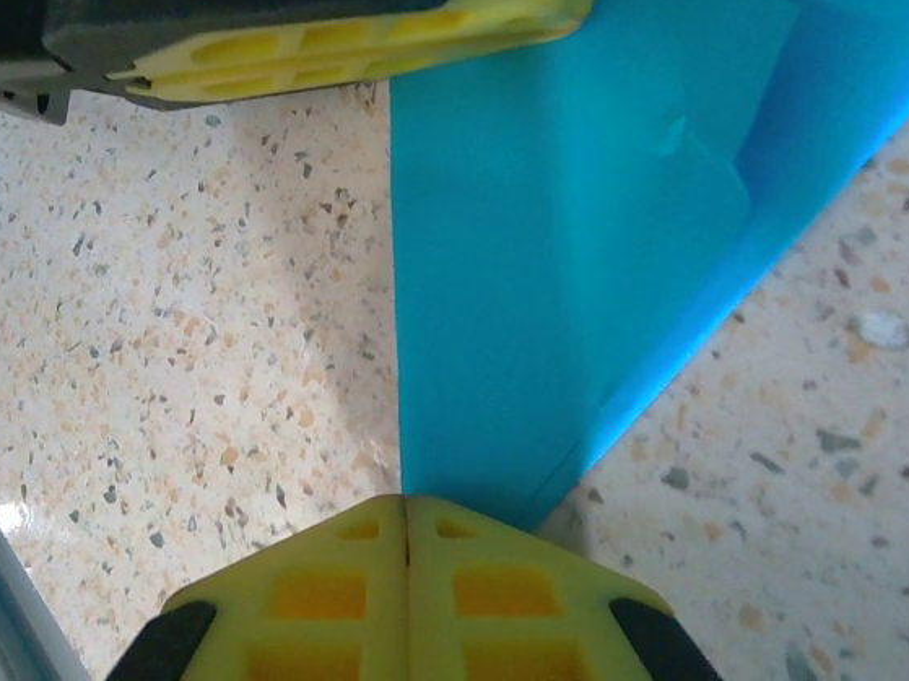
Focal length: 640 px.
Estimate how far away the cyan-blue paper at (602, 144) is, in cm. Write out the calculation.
True size ≈ 4.8 cm
Opposite edges: (503, 55), (755, 281)
Size in pixels = √((755 − 503)² + (281 − 55)²) = 338 px
Distance from the camera = focal length × true size ÷ size in pixels = 640 × 4.8 ÷ 338 = 9.1 cm
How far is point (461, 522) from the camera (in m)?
0.082
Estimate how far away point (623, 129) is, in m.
0.085
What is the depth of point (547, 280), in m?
0.090
